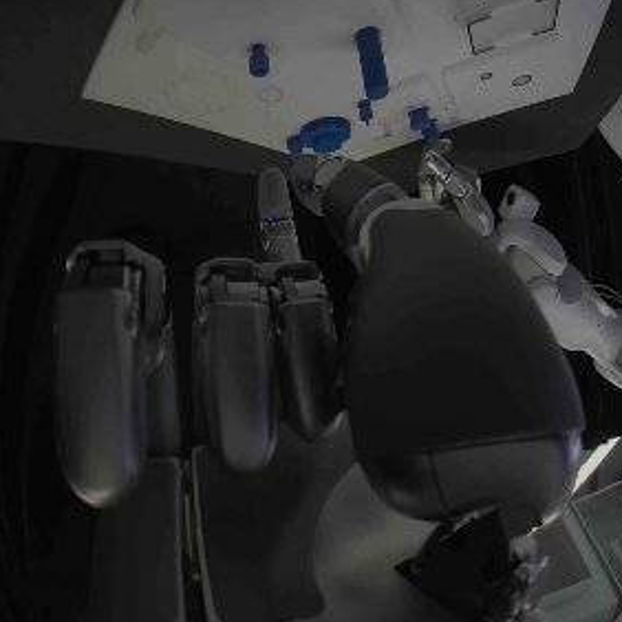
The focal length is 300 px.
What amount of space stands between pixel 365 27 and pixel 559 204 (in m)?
1.476

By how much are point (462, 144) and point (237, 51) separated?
1.407 ft

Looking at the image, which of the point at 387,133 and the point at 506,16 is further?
the point at 387,133

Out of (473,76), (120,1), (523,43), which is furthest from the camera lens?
(473,76)

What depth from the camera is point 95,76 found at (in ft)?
0.515

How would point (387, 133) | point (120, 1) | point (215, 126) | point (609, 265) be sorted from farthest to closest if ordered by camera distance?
point (609, 265) > point (387, 133) > point (215, 126) > point (120, 1)

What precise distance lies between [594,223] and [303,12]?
1593 millimetres

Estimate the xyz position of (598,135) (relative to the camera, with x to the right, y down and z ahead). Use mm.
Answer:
(1334, -581, 853)

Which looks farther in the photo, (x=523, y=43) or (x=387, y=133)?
(x=387, y=133)

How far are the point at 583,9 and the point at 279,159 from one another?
388 mm

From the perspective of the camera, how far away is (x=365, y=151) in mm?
407

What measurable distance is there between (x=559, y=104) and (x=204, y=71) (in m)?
0.464

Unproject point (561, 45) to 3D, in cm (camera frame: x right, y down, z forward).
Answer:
(22.8, -18.3, 16.0)

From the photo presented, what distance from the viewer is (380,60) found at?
0.496 feet

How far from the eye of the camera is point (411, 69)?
21.1 cm

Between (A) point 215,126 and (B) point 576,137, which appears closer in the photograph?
(A) point 215,126

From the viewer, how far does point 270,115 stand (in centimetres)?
26.7

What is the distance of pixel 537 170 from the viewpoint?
3.565 feet

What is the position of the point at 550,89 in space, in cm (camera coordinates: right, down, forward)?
(28.8, -20.1, 23.8)

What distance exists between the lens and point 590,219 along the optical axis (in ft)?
3.225

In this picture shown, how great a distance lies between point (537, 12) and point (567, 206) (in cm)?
140.3

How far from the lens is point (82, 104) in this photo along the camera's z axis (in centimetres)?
18.6

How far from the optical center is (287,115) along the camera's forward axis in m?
0.272
